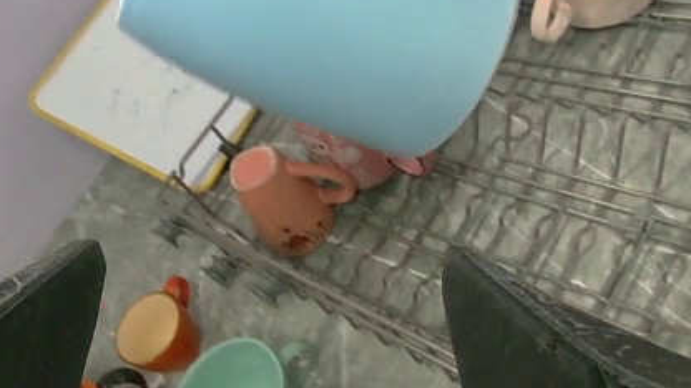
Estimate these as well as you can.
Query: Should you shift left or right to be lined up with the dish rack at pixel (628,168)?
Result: Right
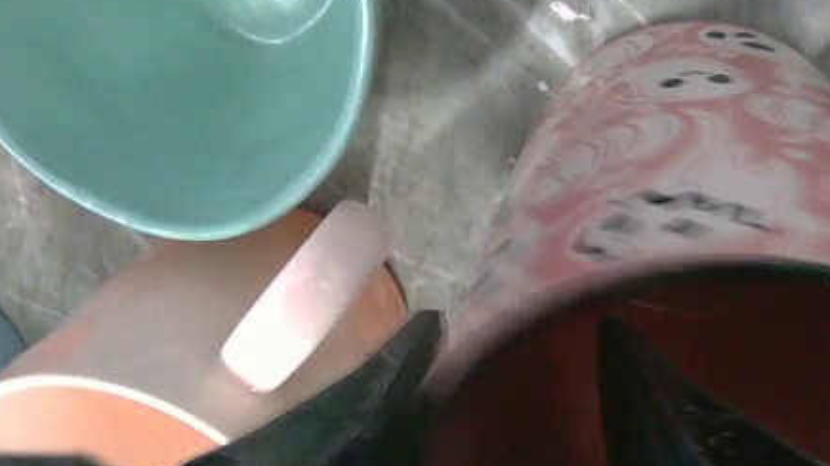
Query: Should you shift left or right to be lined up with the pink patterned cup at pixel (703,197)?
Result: Right
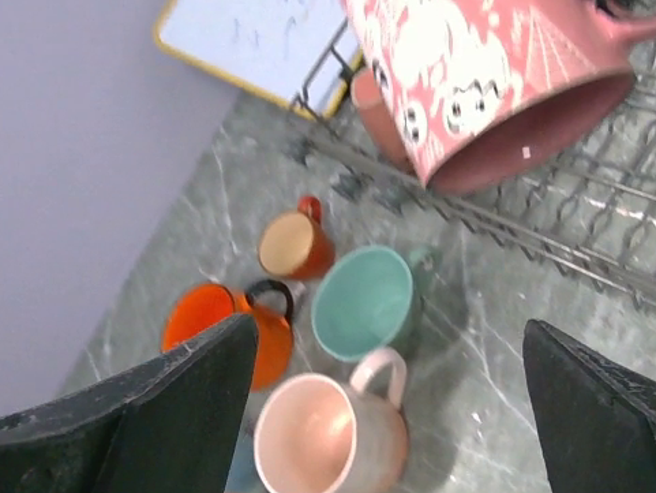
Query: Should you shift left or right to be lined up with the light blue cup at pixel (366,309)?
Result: Left
